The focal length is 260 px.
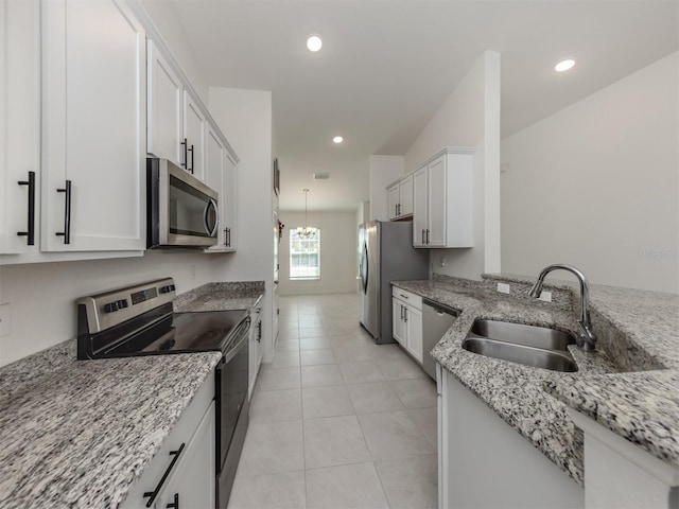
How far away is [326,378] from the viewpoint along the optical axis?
2.70 m

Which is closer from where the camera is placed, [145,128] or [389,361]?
[145,128]

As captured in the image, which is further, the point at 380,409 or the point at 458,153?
the point at 458,153

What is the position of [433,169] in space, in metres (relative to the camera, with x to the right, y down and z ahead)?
(1.08, -0.99, 2.99)

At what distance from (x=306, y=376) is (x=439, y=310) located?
1.53 metres

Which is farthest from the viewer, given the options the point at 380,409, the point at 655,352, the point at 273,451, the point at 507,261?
the point at 507,261

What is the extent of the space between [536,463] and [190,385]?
3.39 ft

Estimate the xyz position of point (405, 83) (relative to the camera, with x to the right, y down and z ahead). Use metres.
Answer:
(0.73, -1.89, 2.85)

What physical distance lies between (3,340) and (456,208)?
3142 millimetres

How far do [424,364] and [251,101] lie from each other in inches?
134

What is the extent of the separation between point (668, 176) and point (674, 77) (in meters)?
0.89

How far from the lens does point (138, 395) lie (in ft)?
2.64

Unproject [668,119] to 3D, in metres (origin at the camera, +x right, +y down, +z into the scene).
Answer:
(3.06, -1.26, 2.41)

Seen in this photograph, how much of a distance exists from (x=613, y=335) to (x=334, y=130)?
12.1 ft

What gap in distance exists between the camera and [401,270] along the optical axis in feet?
12.1

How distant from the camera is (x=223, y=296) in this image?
2529 mm

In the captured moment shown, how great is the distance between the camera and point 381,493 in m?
1.42

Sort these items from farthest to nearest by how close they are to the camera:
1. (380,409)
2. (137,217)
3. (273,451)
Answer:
(380,409) → (273,451) → (137,217)

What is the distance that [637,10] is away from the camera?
6.57ft

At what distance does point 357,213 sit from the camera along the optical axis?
848 cm

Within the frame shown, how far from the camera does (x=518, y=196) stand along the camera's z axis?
3.99 m

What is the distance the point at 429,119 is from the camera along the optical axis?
3576 millimetres

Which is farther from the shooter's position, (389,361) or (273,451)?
(389,361)
